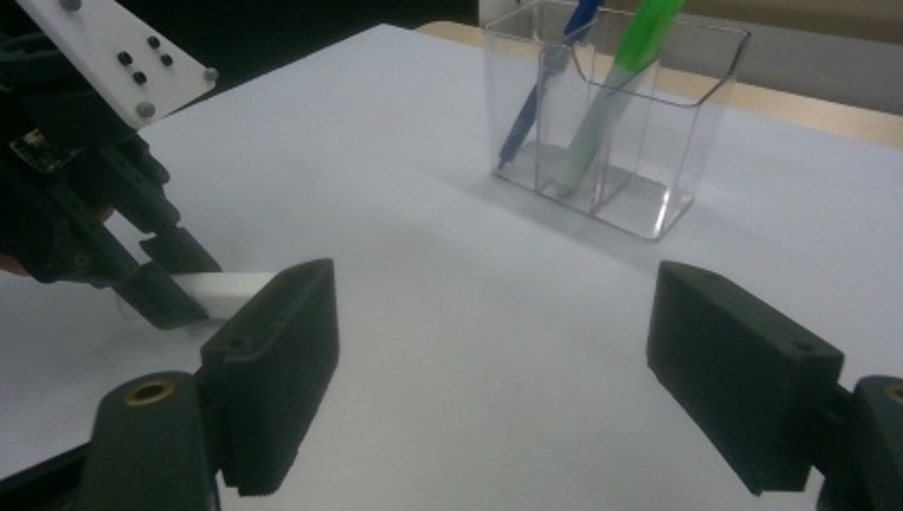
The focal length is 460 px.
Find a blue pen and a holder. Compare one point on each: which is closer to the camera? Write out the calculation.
Blue pen: pixel (529, 109), depth ≈ 27.4 cm
Holder: pixel (652, 109), depth ≈ 22.1 cm
Depths: 22.1 < 27.4
Answer: holder
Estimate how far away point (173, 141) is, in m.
0.41
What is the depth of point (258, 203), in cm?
33.6
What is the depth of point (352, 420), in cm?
20.8
